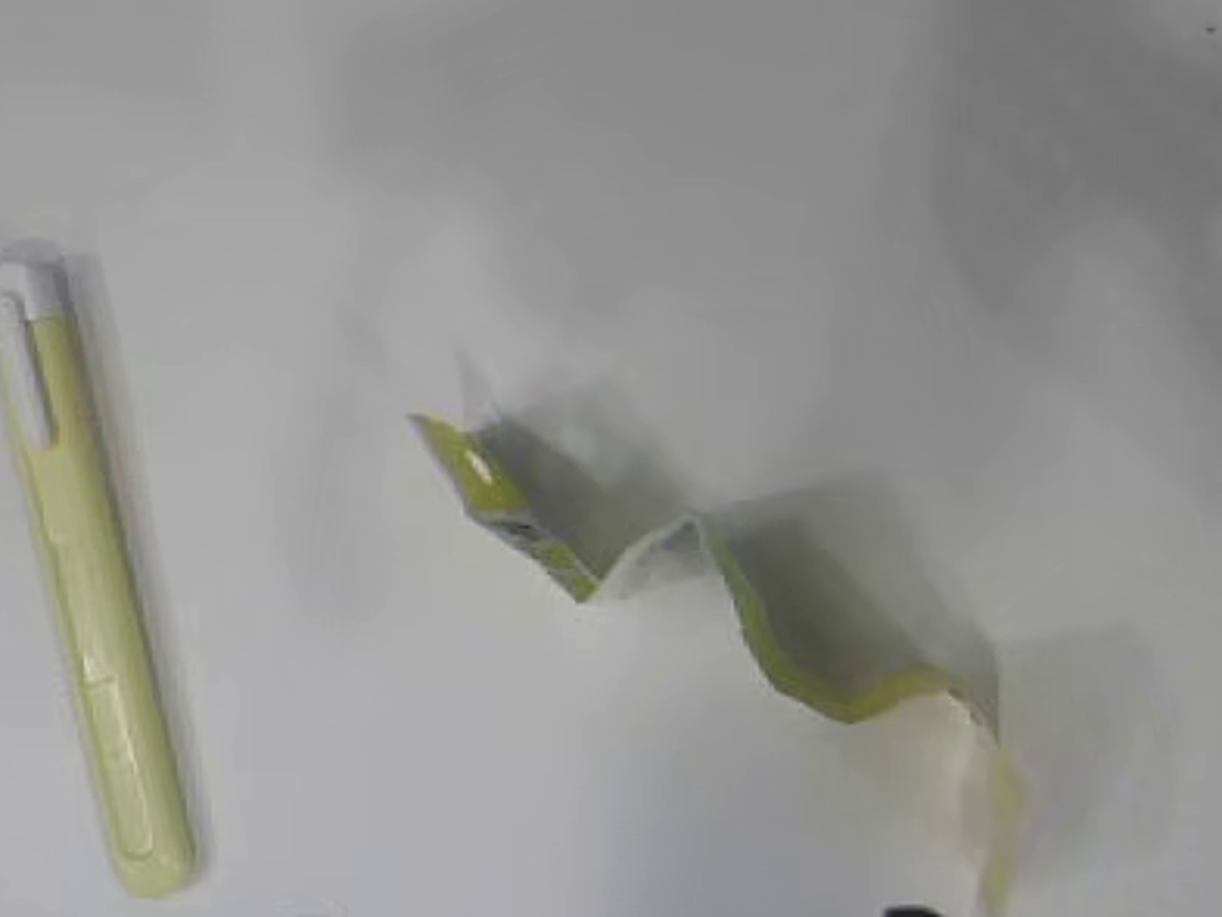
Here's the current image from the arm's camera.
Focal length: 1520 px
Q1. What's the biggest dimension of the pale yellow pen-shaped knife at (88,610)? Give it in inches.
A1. 5.2 inches.

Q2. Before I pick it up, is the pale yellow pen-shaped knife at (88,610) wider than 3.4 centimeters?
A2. No.

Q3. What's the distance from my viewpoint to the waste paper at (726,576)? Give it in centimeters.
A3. 28.1 centimeters.

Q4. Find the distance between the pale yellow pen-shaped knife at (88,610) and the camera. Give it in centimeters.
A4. 30.8 centimeters.

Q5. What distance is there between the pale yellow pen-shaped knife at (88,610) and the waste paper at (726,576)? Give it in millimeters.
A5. 130 millimeters.

